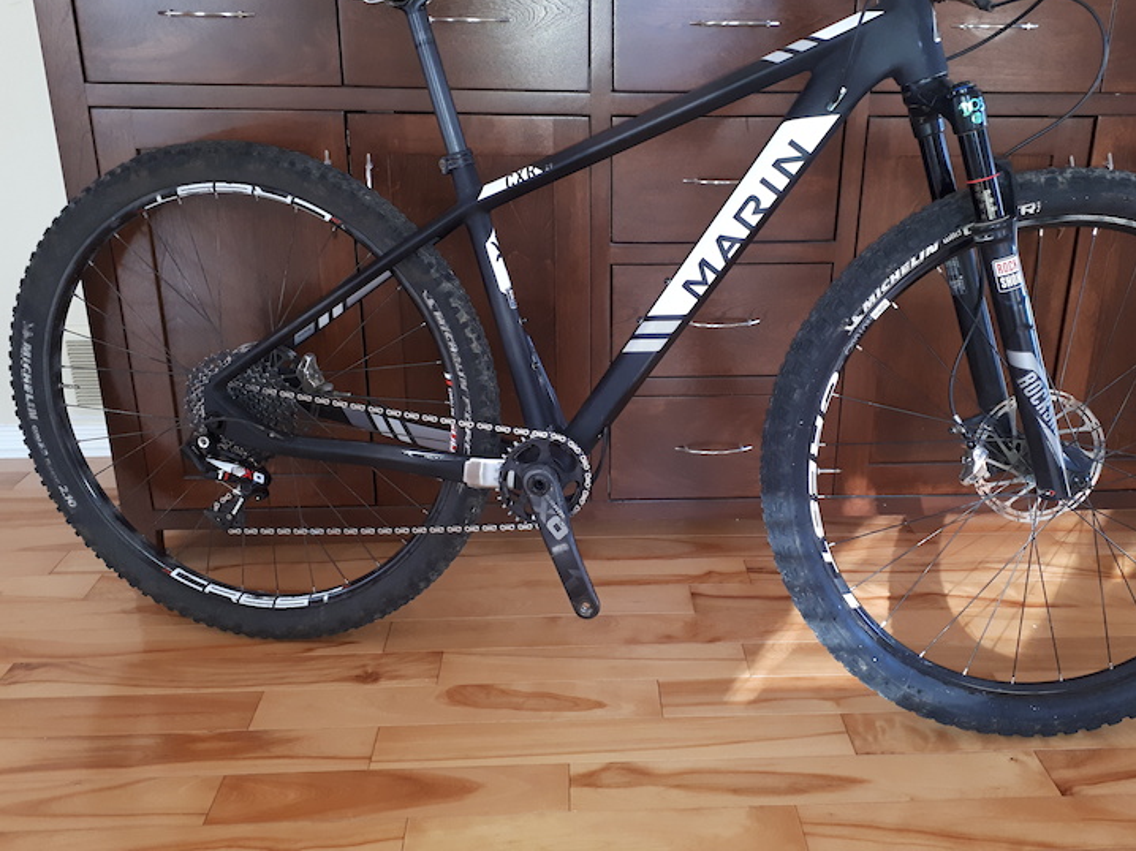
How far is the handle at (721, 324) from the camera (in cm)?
158.7
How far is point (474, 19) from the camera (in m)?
1.407
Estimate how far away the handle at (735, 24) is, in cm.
144.1
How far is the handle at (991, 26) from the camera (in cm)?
146.9
